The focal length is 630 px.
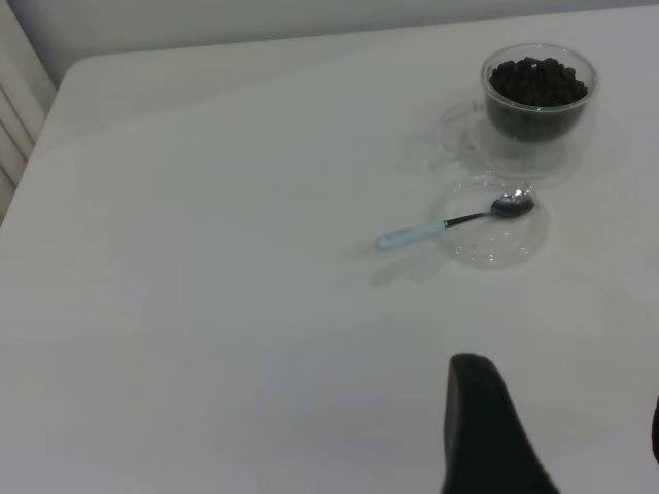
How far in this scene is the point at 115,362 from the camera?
17.37 inches

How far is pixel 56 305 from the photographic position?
47.7 centimetres

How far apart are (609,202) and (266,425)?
1.030 ft

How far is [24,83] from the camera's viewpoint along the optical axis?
617 millimetres

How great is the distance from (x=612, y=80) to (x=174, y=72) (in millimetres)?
428

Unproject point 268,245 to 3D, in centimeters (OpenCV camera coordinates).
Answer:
(-5.4, -0.7, 49.8)

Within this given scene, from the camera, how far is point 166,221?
52.3 cm

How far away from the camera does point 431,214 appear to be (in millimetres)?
506

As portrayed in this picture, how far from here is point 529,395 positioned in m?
0.402

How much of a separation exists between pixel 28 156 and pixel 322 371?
0.373 m

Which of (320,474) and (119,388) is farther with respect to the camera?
(119,388)

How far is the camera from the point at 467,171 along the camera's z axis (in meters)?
0.533

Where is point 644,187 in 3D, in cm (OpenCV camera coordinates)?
(24.4, -5.3, 50.6)

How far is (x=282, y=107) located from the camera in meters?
0.605

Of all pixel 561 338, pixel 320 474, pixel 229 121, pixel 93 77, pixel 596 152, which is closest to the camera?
pixel 320 474

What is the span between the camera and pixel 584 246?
47.3cm

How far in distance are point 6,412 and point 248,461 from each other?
171mm

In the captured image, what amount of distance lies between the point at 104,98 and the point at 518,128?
40.4 cm

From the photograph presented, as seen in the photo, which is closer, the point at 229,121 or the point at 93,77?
the point at 229,121

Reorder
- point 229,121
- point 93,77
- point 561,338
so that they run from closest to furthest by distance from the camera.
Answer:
1. point 561,338
2. point 229,121
3. point 93,77

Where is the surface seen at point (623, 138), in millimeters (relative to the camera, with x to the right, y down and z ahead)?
(244, -99, 543)

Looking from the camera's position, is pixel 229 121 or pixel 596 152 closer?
pixel 596 152

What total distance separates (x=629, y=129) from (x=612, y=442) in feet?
0.955
